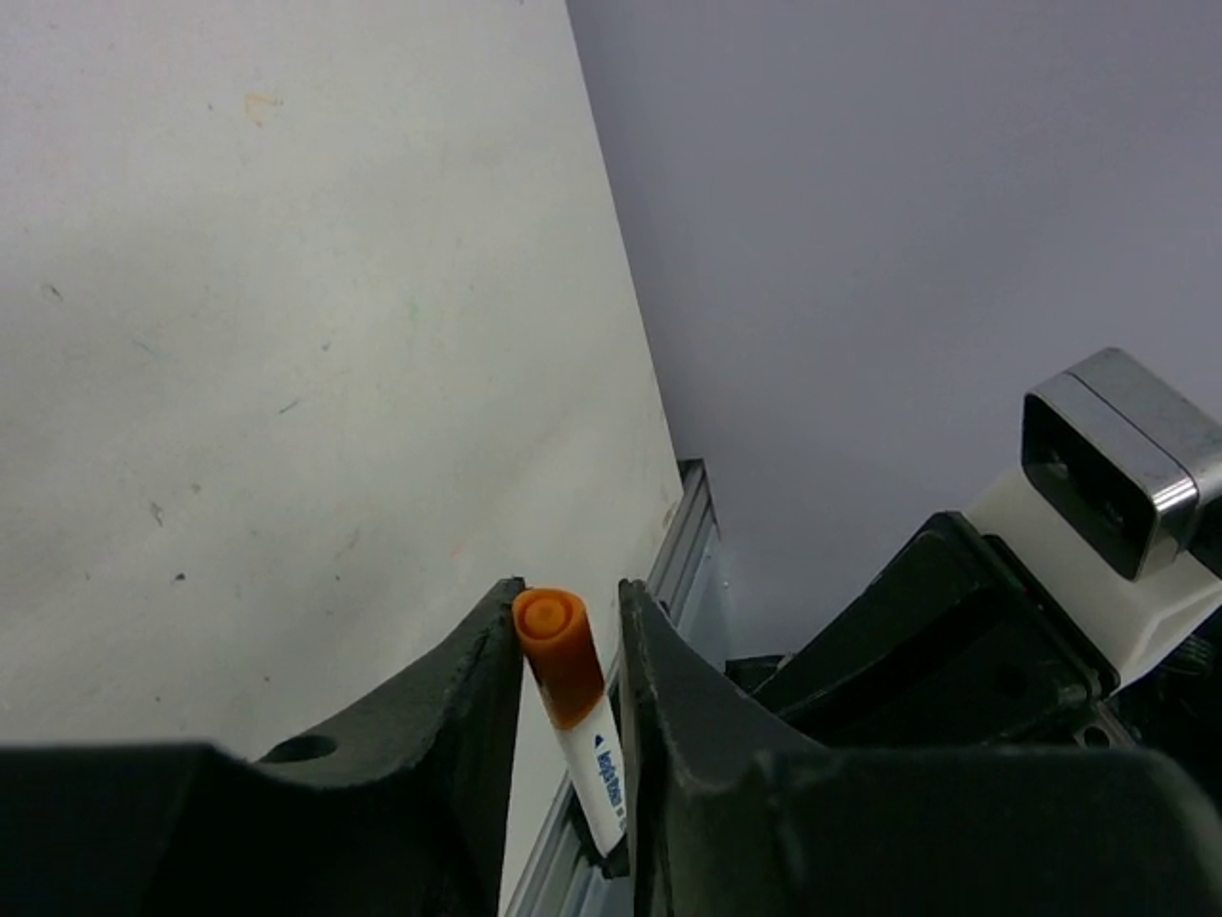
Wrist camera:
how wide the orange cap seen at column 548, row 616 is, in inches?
0.4in

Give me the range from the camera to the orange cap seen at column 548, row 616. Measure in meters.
0.125m

